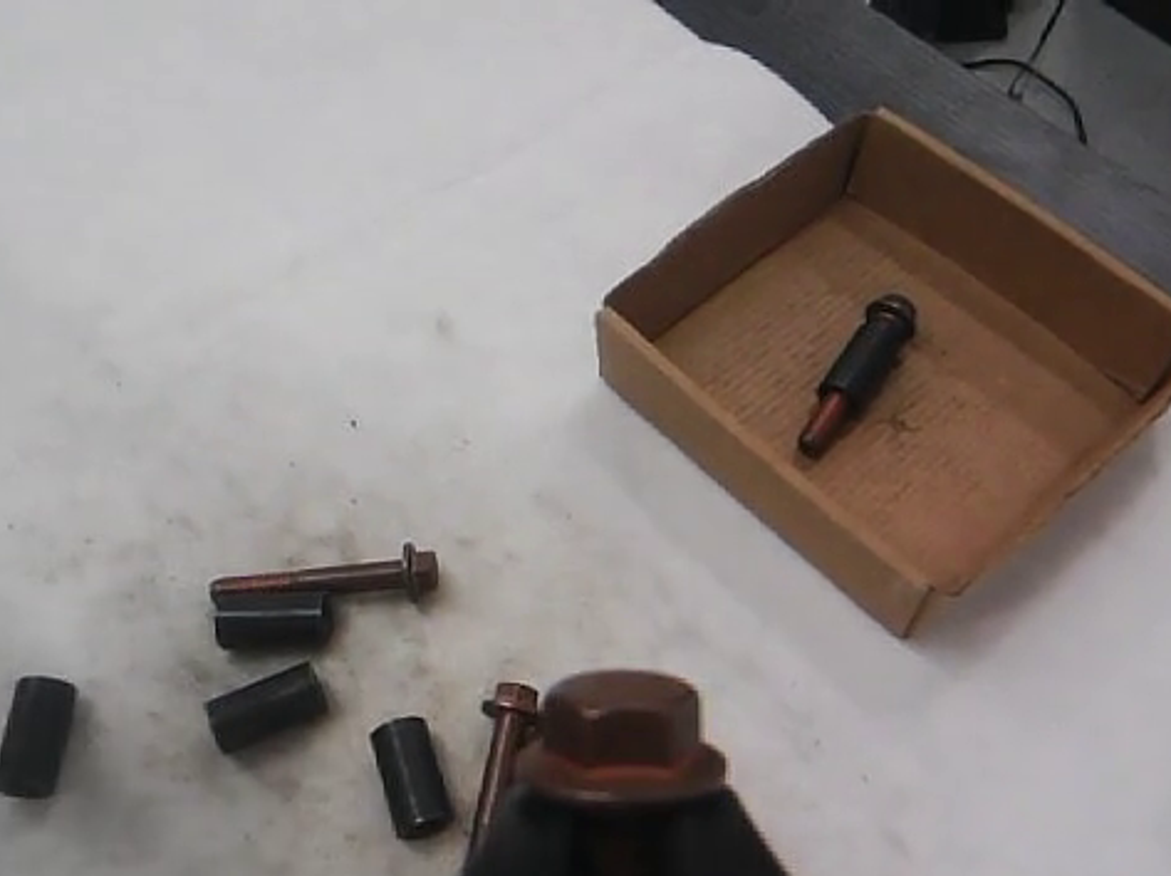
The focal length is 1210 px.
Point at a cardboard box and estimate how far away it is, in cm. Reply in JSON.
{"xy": [756, 471], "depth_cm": 41.2}
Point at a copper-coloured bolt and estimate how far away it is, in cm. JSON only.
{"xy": [620, 738], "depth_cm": 11.1}
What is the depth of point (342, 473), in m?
0.435
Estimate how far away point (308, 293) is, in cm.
47.4
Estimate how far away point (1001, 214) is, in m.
0.462
